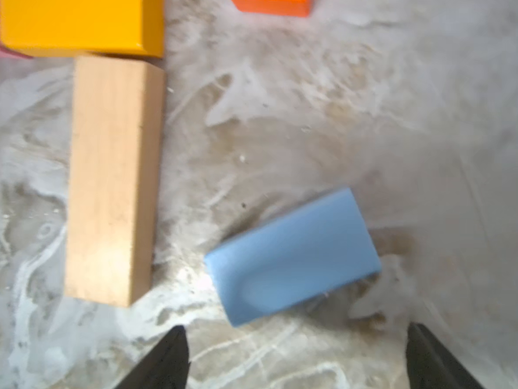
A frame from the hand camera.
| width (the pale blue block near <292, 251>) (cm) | 3.0 |
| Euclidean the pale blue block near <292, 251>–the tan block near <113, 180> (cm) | 7.4 |
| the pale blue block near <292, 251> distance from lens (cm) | 10.7 |
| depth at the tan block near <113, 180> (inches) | 4.5 |
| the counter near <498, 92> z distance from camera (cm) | 10.8 |
